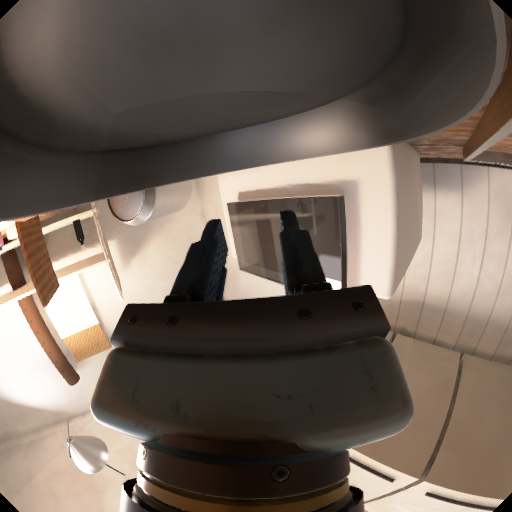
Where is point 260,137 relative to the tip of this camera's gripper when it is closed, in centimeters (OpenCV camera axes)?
(0.7, -11.0, 5.0)

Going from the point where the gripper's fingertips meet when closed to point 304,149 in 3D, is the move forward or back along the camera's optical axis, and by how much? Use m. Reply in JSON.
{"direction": "forward", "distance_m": 0.038}

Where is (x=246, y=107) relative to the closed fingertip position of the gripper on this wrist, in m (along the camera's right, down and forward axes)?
(-0.005, -0.102, -0.012)

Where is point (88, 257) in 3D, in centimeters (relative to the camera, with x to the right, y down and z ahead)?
(-153.5, 1.4, 149.9)

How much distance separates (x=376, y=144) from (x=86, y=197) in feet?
0.808

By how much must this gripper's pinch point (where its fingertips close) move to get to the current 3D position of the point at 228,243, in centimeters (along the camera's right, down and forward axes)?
(-27.6, -10.9, 196.4)

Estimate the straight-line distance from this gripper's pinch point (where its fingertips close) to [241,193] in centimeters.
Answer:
36.7

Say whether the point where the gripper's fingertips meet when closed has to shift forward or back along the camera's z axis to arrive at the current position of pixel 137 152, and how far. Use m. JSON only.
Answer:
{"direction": "forward", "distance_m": 0.021}

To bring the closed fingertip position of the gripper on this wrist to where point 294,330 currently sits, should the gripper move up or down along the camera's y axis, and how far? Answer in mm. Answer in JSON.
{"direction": "down", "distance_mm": 39}

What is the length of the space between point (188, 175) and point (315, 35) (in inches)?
7.71

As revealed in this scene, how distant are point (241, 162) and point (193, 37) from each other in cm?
17.6

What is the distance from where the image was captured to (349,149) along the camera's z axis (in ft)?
0.511

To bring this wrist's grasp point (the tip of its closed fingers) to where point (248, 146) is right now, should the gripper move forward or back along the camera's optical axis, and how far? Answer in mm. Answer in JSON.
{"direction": "forward", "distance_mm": 58}

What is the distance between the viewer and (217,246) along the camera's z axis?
0.120 m

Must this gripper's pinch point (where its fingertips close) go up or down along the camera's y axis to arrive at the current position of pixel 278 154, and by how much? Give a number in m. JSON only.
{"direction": "up", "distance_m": 0.091}

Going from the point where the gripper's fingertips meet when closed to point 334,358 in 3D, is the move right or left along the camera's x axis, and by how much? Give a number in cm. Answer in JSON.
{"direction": "right", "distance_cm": 2.3}

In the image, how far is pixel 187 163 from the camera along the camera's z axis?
0.212 metres

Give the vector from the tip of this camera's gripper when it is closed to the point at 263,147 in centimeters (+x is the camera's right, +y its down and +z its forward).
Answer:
(1.1, -10.0, 5.6)

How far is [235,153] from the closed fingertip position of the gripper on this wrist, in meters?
0.118

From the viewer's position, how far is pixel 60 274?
43.27 inches
